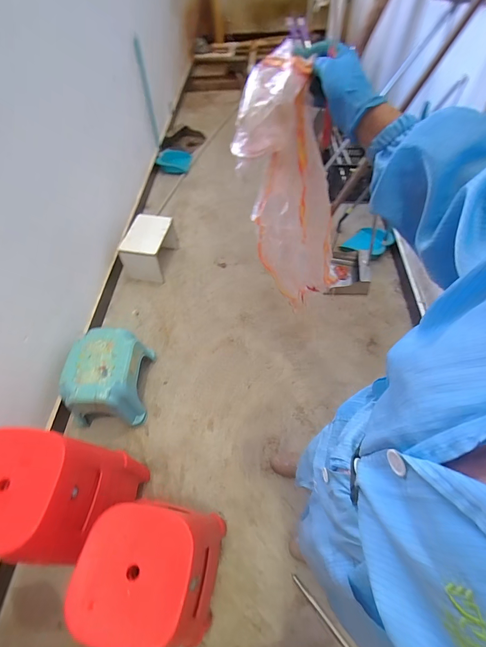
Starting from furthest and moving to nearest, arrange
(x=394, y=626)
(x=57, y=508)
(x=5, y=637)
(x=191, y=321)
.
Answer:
1. (x=191, y=321)
2. (x=5, y=637)
3. (x=57, y=508)
4. (x=394, y=626)

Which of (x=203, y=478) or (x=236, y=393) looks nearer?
(x=203, y=478)

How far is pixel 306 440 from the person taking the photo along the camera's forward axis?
4.238 ft

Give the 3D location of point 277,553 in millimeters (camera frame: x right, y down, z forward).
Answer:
(114, 772, 1074)

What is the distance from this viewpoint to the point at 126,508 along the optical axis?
2.541ft

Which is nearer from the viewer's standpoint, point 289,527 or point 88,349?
point 289,527

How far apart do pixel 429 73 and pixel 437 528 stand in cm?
151.5

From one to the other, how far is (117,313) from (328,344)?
1.090m

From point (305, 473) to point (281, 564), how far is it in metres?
0.593

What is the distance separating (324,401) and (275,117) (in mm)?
1130

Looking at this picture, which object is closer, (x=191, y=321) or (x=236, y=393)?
(x=236, y=393)

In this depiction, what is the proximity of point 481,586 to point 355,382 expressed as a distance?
4.337ft

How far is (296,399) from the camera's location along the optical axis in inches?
55.11

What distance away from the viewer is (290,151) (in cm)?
58.5

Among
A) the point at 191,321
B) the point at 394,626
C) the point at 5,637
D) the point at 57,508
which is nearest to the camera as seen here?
the point at 394,626

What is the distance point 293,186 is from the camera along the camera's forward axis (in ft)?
2.248

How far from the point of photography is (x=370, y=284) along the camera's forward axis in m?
1.728

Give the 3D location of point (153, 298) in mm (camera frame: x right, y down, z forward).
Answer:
(-482, -137, 1726)

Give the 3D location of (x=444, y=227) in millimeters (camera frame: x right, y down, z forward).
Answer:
(238, -113, 380)

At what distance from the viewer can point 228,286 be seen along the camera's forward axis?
71.72 inches

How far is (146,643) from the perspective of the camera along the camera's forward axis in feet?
2.079

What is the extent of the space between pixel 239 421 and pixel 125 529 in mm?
653

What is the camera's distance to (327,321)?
166.7cm
